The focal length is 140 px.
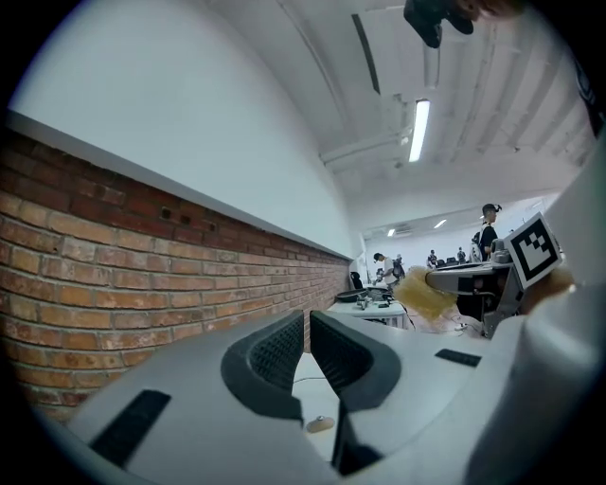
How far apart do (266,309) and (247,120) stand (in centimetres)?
104.9

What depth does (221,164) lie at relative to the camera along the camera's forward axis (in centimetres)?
46.0

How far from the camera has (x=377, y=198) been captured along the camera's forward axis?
129.95 inches

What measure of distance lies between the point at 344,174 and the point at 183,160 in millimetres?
3044

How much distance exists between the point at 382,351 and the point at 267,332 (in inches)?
2.45

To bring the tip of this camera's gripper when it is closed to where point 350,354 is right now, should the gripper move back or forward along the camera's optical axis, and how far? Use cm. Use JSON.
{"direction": "back", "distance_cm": 4.5}

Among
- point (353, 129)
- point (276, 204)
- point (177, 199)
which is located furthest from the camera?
point (353, 129)

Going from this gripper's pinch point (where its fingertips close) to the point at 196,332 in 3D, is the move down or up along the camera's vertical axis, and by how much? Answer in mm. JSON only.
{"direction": "down", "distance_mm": 281}

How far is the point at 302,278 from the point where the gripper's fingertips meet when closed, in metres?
1.105

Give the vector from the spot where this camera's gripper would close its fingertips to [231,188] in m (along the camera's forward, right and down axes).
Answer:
(0.389, -0.292, -0.257)

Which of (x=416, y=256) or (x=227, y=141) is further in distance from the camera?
(x=416, y=256)

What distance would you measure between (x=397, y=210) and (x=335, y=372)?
12.624 feet

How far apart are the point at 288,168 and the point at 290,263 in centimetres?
70.2

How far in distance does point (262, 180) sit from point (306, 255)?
814 mm

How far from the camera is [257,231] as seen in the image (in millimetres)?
792

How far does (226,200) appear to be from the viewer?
1.555 feet

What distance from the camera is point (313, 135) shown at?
1857 millimetres

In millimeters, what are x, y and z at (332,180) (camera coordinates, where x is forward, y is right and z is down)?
(2480, 507, -1103)

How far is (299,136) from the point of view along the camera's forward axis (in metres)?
1.293

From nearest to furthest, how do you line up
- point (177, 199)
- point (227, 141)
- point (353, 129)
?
point (177, 199) → point (227, 141) → point (353, 129)

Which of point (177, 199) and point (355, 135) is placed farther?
point (355, 135)

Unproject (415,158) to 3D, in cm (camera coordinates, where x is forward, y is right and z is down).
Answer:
(197.4, 196.4, -146.6)

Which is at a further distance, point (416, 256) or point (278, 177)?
point (416, 256)

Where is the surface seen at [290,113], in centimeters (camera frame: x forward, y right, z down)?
(117.4, -15.2, -130.5)

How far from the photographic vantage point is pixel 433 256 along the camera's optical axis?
388.7 cm

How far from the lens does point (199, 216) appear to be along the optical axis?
1.622 ft

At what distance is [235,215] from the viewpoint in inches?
22.66
